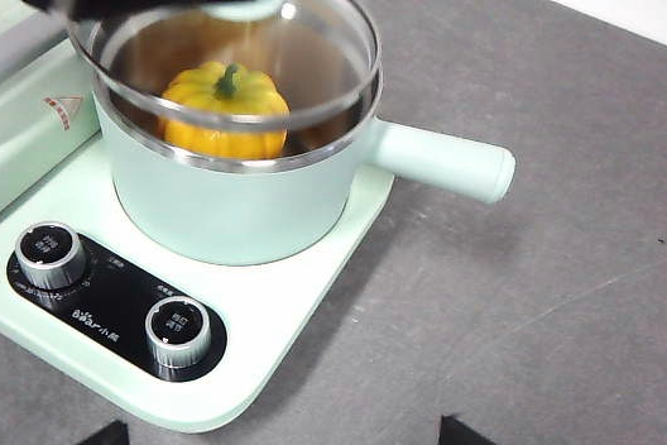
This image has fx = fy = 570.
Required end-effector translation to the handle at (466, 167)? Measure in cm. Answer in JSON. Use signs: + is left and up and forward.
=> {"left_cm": -10.2, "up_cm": 2.7, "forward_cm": 21.7}
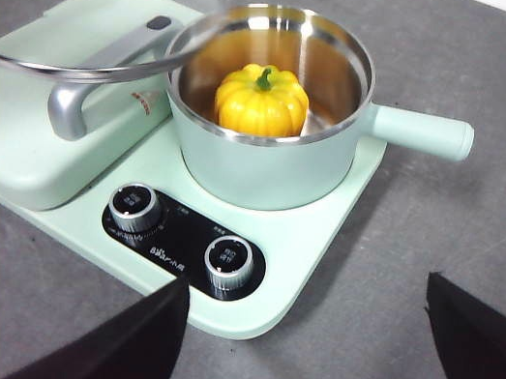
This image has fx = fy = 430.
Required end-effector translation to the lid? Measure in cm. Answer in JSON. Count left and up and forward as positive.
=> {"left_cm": 15.2, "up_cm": 7.9, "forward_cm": 38.1}
